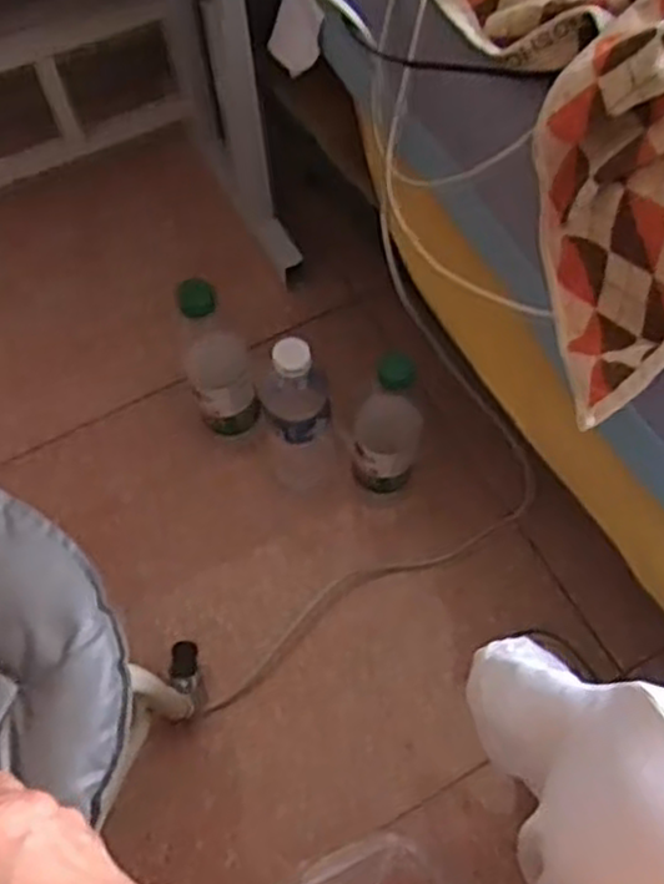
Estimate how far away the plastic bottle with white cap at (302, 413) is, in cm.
84.3
